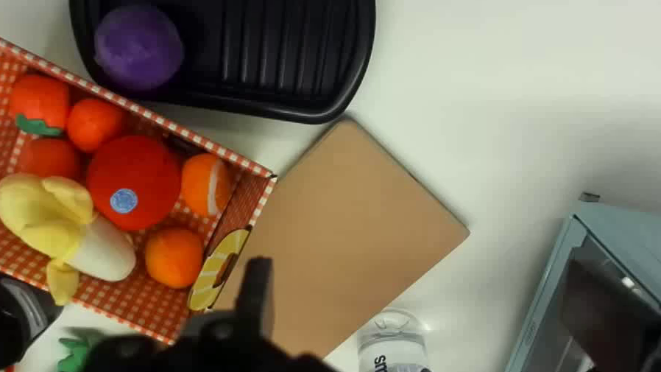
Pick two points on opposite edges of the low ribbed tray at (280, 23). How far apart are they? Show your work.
Actual size ≈ 25.7 cm
Opposite edges: (73, 32), (374, 32)
Size in pixels = 374 − 73 = 301 px
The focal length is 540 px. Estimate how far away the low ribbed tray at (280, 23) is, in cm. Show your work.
Distance = focal length × actual size / size in pixels = 540 × 25.7 / 301 = 46.1 cm
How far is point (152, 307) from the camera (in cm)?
49.0
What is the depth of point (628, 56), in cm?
47.1
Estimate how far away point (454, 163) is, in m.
0.52
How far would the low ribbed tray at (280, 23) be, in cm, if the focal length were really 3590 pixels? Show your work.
Distance = focal length × actual size / size in pixels = 3590 × 25.7 / 301 = 306.5 cm
